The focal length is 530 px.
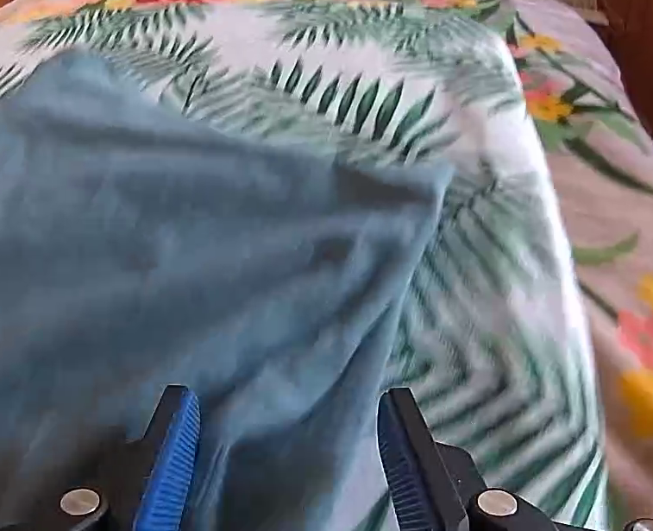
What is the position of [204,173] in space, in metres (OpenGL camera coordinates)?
(-0.043, 0.033, -0.189)

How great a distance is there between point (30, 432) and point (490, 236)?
0.546 ft

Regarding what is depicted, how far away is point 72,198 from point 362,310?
11.2cm

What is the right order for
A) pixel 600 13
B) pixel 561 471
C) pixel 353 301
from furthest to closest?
pixel 600 13, pixel 353 301, pixel 561 471

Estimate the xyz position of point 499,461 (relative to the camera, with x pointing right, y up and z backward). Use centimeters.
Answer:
(4.6, -5.1, -13.3)

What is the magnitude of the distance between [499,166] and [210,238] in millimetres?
133

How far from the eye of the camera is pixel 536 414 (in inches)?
5.60

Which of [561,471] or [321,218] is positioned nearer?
[561,471]

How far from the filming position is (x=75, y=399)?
0.459 feet

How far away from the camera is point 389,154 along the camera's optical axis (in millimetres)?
238

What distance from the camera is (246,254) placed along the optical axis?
16.9 centimetres

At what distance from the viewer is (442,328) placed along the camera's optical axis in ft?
0.540

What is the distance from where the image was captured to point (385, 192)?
18.6cm

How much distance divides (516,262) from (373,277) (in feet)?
0.184

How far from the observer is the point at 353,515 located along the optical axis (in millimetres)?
125

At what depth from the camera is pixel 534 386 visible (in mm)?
149

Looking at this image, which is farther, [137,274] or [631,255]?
[631,255]

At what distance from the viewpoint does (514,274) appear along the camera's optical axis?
180 mm

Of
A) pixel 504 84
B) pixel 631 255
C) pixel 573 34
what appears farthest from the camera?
pixel 573 34

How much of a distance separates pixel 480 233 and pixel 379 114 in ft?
0.321

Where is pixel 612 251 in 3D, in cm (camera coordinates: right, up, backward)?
(31.8, 1.6, -54.7)

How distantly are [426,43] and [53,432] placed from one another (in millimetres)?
304

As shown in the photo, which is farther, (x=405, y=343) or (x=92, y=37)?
(x=92, y=37)
